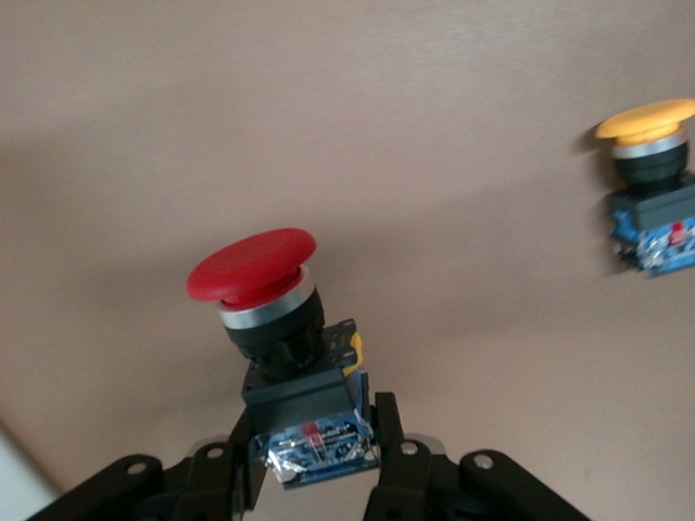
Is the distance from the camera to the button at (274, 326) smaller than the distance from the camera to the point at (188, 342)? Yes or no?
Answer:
yes
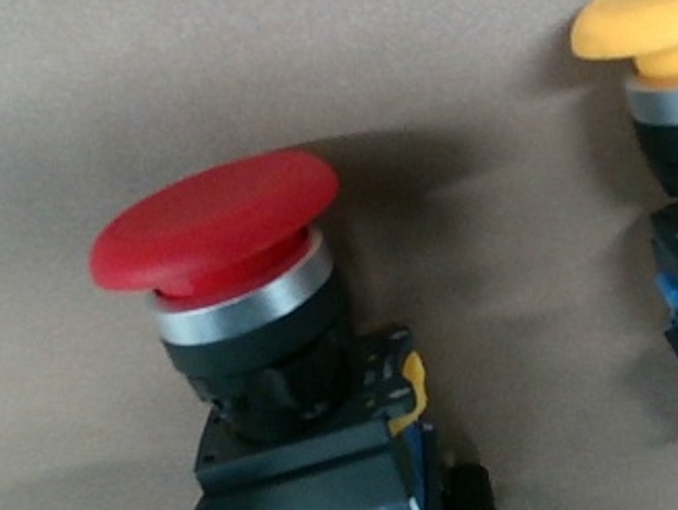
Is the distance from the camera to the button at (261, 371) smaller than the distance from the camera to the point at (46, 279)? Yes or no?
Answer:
yes
